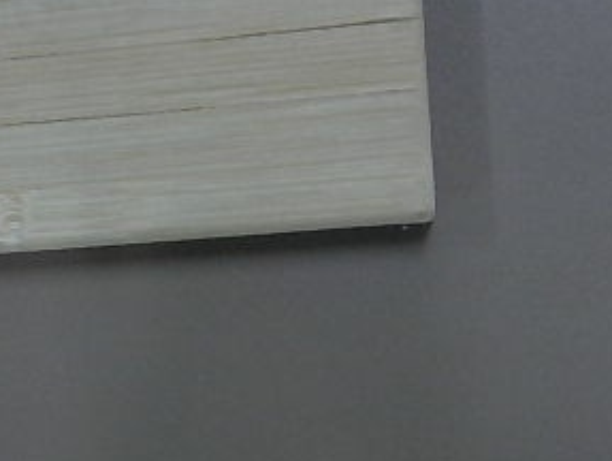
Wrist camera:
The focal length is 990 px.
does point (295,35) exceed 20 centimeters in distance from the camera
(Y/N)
Y
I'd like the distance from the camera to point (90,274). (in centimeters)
~34.5 centimeters
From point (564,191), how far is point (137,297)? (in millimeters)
~148 millimeters
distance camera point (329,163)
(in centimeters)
~31.6 centimeters
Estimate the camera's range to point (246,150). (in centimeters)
~32.1 centimeters
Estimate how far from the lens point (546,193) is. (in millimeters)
~319 millimeters
